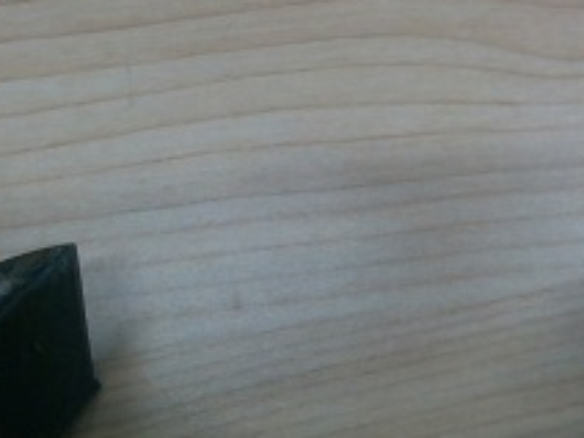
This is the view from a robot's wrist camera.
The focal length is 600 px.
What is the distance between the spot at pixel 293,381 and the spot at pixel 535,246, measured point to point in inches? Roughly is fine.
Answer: 2 inches.
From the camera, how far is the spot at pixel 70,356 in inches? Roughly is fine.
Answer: 3 inches.
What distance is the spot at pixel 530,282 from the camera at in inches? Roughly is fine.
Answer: 4 inches.
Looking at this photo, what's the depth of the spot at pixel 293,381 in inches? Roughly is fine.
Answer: 4 inches.
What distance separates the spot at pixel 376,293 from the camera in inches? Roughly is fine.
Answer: 4 inches.
